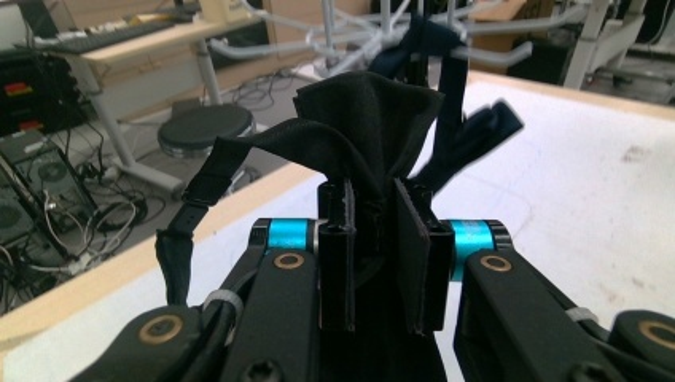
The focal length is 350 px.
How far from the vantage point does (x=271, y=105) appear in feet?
7.502

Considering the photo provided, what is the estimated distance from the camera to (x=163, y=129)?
110.4 centimetres

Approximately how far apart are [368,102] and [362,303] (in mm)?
60

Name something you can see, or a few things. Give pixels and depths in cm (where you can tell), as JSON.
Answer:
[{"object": "thin strap", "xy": [191, 215], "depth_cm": 12.6}, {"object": "black bow tie", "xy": [362, 120]}]

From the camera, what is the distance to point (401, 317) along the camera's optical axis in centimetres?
8.3

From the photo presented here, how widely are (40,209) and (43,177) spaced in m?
0.129

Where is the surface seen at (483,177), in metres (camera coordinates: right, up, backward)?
(0.181, 0.015, -0.425)

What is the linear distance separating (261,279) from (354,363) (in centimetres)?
3.2

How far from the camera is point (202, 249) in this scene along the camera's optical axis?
13.88 inches

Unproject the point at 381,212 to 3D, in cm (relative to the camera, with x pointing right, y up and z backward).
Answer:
(1.3, -0.7, -9.8)

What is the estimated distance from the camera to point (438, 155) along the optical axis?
0.216 meters

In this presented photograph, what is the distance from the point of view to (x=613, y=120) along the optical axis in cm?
53.3

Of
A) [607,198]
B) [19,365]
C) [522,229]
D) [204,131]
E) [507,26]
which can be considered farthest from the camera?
[507,26]

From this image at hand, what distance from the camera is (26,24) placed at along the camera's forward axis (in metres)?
1.212

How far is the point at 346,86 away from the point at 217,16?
151.0 centimetres

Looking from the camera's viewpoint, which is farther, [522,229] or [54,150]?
[54,150]

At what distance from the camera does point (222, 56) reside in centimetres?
245.6

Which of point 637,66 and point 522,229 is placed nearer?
point 522,229
